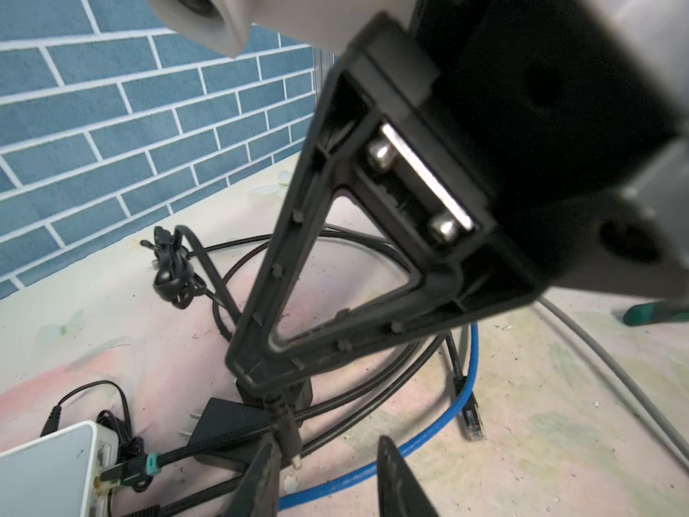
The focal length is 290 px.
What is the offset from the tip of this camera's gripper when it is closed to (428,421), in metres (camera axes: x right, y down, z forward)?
(0.070, 0.057, 0.126)

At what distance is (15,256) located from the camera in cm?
34.1

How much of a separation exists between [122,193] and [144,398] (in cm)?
32.8

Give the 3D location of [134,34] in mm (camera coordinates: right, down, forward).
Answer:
(-277, -273, 384)

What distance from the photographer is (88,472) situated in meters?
0.152

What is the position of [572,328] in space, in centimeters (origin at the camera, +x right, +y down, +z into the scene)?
(20.3, 6.0, 26.9)

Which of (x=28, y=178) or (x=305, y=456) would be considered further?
(x=28, y=178)

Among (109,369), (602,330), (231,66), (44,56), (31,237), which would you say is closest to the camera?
(109,369)

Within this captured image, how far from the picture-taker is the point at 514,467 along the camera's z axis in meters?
0.192

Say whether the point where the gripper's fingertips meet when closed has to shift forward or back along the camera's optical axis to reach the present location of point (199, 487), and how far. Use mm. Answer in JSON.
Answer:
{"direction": "forward", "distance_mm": 87}

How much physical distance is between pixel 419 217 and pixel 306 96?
0.700 m

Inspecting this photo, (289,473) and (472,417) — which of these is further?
(472,417)

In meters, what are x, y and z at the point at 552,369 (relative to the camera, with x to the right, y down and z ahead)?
(0.174, 0.088, 0.249)

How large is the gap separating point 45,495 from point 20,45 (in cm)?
41.4

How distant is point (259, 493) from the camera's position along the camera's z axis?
0.065 meters

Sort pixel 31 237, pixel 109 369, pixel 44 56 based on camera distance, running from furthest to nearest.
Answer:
pixel 31 237 > pixel 44 56 > pixel 109 369

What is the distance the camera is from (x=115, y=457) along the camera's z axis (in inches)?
6.88

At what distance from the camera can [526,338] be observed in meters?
0.273

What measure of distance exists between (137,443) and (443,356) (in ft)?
0.808

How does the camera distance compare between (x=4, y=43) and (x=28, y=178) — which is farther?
(x=28, y=178)

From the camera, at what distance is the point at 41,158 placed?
33.9cm

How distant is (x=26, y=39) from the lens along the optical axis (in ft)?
1.011

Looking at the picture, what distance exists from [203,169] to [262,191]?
0.114m

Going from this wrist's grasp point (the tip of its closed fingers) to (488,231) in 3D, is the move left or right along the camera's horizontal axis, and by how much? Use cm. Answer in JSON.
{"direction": "right", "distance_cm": 3.6}

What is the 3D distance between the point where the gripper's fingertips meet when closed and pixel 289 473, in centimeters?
12.8

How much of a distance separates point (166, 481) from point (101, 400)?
10.0cm

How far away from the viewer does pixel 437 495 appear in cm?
17.8
